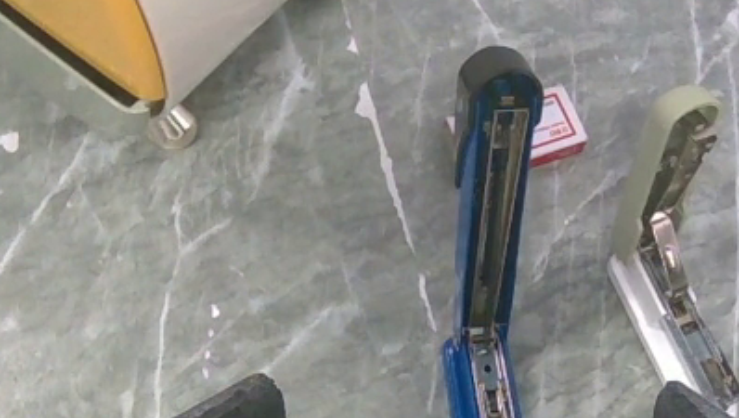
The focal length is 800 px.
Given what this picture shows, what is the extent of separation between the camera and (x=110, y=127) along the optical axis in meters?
0.388

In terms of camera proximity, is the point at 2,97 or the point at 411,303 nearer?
the point at 411,303

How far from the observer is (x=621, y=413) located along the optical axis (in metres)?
0.381

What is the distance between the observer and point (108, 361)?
39.1 cm

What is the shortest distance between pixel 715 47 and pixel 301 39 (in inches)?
9.58

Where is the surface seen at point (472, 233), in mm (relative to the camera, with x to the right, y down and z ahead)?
(42, 10, 321)

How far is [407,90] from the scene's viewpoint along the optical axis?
45.2 cm

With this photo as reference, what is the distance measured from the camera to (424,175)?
43.2 cm

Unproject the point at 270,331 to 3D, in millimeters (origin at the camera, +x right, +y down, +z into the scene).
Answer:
(-47, 60, 397)

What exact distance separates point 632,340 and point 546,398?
0.056 m

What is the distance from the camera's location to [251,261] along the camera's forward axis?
0.411 m

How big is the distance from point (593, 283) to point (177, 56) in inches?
8.93

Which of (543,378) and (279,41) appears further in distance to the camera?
(279,41)

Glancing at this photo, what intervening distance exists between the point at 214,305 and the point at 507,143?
18.0 centimetres

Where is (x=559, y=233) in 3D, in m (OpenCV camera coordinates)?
(0.102, 0.013, 0.420)

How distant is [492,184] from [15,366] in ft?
0.781

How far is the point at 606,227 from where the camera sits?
16.60 inches

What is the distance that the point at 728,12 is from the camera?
481 mm

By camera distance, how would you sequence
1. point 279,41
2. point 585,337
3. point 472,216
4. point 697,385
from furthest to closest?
point 279,41 → point 585,337 → point 697,385 → point 472,216

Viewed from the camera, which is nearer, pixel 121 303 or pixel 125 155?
pixel 121 303

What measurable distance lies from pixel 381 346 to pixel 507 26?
20.3cm

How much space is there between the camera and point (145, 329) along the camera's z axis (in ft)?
1.302

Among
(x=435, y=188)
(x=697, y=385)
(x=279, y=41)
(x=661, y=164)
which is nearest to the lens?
(x=661, y=164)
